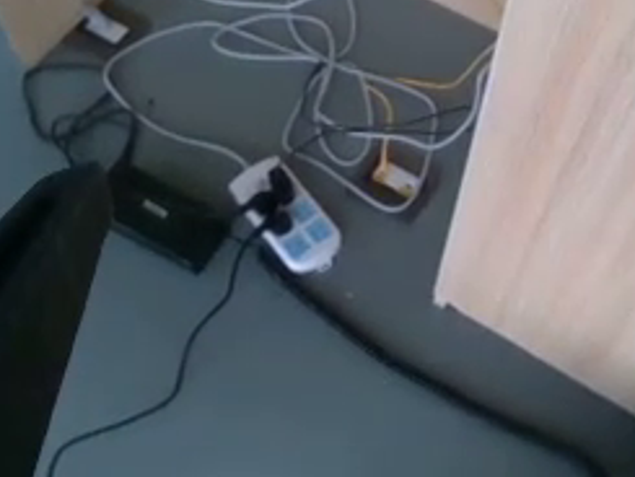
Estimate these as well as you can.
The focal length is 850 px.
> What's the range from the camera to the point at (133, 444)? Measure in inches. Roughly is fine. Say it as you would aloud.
thirty-nine inches
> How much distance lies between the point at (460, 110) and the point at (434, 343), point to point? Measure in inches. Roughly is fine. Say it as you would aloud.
thirteen inches
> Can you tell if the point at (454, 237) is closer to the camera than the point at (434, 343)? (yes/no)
yes
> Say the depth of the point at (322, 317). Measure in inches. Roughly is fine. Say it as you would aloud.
forty-one inches
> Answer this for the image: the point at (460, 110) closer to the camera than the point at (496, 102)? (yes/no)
no
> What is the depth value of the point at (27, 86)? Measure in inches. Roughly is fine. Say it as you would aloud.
forty-seven inches
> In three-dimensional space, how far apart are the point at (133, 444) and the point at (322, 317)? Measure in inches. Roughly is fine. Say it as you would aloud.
ten inches
